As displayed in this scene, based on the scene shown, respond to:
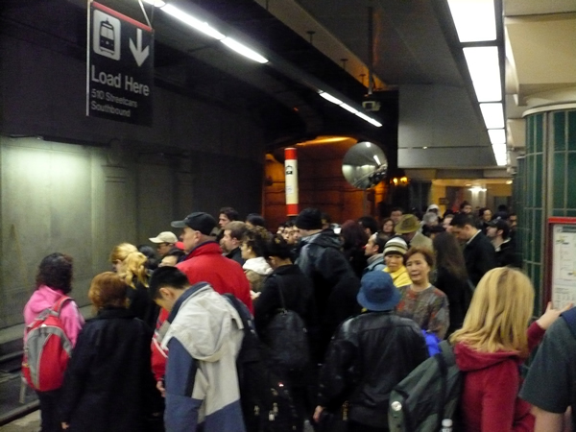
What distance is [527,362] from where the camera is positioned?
14.8ft

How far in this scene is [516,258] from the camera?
7273 millimetres

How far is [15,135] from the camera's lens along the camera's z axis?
7180mm

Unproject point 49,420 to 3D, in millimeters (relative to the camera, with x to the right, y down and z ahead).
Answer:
(-1488, 1278, 3578)

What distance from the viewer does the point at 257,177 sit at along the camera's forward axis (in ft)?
52.7

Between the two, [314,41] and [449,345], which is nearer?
[449,345]

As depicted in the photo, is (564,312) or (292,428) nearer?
(564,312)

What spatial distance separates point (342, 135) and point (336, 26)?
12.4 meters

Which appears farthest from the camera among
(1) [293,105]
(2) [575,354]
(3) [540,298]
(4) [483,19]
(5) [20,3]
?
(1) [293,105]

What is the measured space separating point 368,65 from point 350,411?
723 centimetres

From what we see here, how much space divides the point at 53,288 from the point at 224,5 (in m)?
6.27

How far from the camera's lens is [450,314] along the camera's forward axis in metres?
4.45

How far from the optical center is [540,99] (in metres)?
4.61

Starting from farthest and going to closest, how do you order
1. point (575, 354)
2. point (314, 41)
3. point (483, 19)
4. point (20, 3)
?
1. point (314, 41)
2. point (20, 3)
3. point (483, 19)
4. point (575, 354)

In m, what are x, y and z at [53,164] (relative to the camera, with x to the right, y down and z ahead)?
(-3.33, -0.73, 8.14)

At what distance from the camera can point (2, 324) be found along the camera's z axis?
23.2ft

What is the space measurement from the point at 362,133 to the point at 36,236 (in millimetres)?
13532

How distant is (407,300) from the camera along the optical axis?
12.7ft

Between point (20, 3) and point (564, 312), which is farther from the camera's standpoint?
point (20, 3)

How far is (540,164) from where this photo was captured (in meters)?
4.54

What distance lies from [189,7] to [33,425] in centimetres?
396

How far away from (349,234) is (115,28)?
2.98 m

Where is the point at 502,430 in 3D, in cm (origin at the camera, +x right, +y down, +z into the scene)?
(82, 82, 220)
